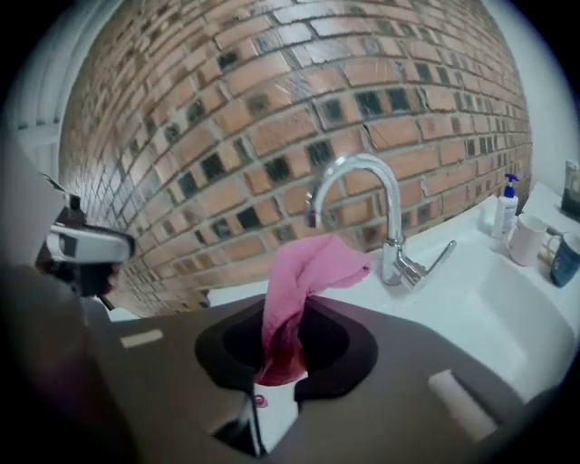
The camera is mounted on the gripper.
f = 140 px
Out of the faucet seen at x=394, y=213 and point x=250, y=216, which one is the farther away?
Answer: I think point x=250, y=216.
Do you think point x=243, y=105 or point x=217, y=300 is closer to the camera?
Answer: Point x=243, y=105 is closest.
quick q: point x=350, y=296 farther from cam than point x=218, y=145? Write 1 for yes and 0 for no.
Answer: 1
I'd like the distance from the camera to point x=266, y=235. Report lengths in m.
Answer: Approximately 0.289 meters.
Depth to point x=227, y=194, please. Report lengths in m.
Answer: Its depth is about 0.253 meters.
Distance between point x=250, y=216 and the faucet seen at x=394, y=213 please
Report lengths in m.
Answer: approx 0.257 meters
